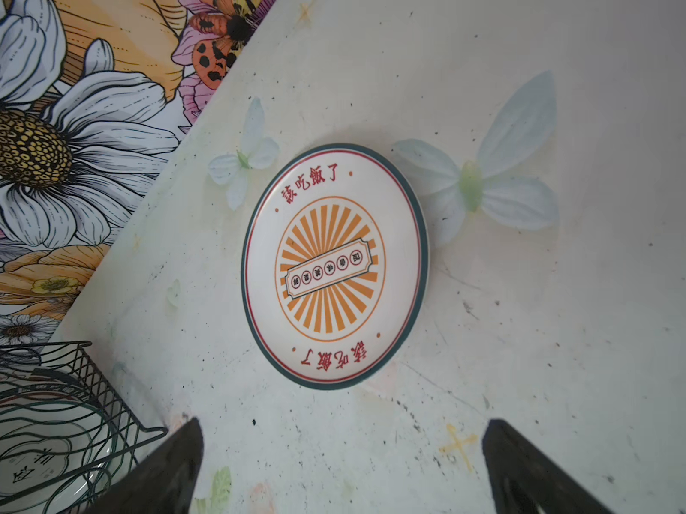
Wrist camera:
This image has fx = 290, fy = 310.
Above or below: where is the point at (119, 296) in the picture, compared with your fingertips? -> above
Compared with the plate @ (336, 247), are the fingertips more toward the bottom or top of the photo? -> bottom
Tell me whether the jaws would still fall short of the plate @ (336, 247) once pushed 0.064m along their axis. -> yes
